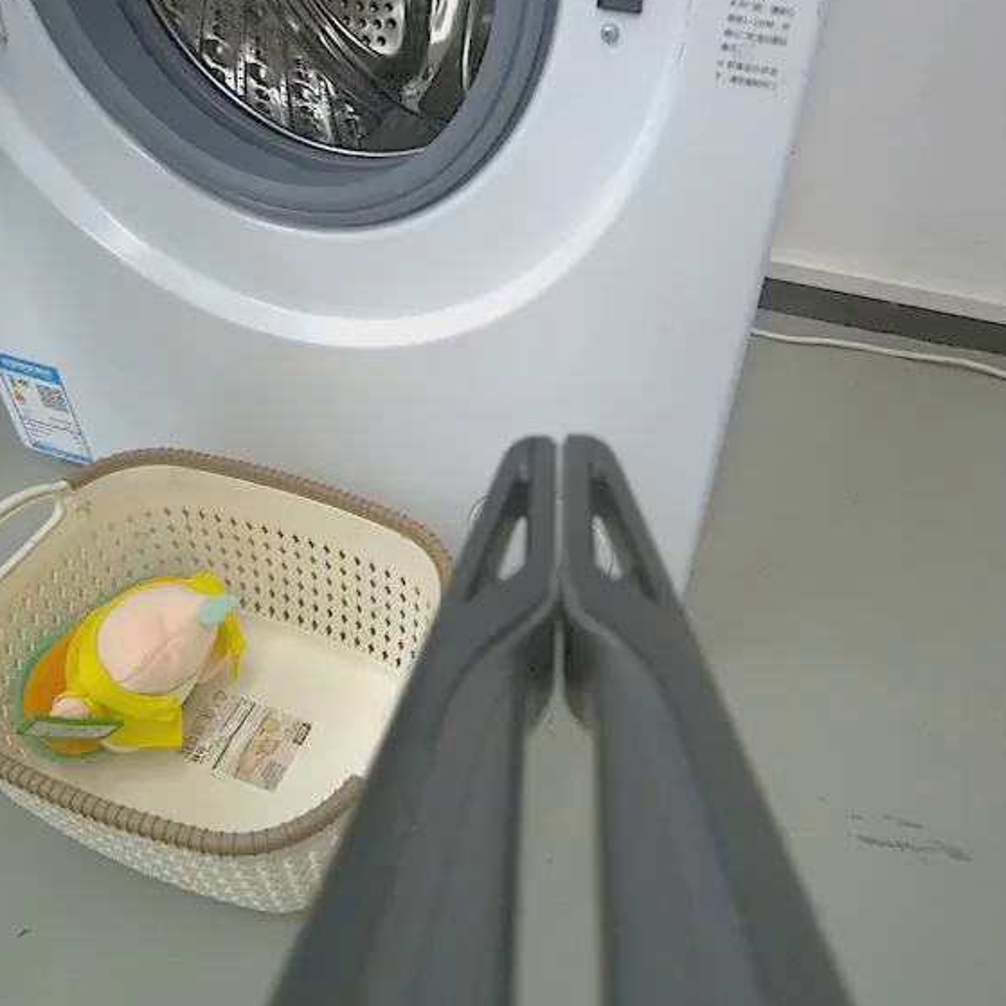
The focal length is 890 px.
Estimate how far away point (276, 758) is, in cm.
60.8
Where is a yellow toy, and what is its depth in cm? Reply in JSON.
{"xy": [114, 677], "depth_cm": 52.1}
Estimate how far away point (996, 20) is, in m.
0.830
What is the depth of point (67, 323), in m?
0.673
